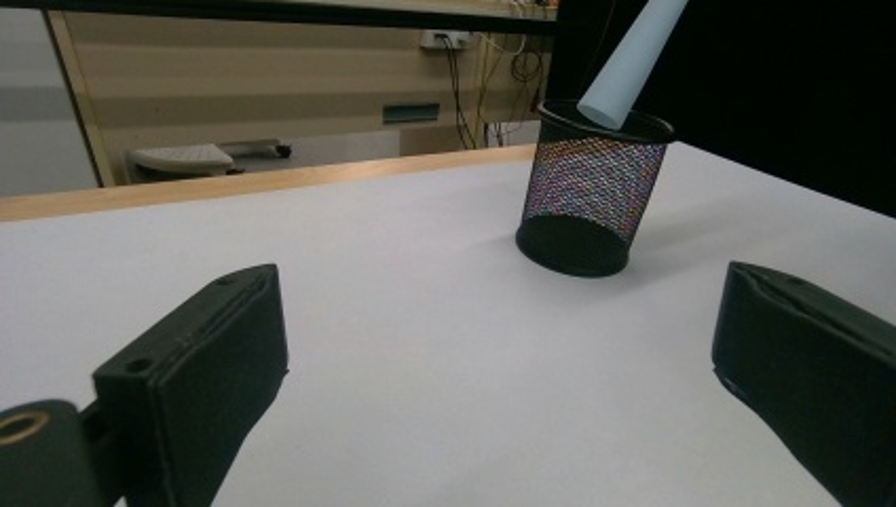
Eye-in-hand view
Q: teleop here, will the cup at 594,165 fit between the pads at 20 cm open?
A: Yes.
